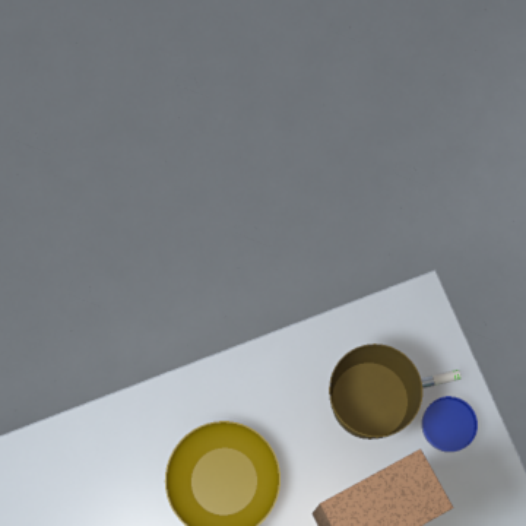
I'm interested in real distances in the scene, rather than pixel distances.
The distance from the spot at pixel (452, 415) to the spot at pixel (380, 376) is 8.0 cm.
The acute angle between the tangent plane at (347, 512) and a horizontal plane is 0°.
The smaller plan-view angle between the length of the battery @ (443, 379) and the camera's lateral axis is 13°.
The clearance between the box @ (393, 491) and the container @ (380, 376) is 2.6 cm.
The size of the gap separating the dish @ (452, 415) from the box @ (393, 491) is 4.4 cm.
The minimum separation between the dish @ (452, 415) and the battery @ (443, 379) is 1.3 cm.
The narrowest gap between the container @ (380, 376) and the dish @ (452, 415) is 1.5 cm.
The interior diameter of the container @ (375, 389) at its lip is 8.4 cm.
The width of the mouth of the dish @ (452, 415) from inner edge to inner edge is 5.1 cm.
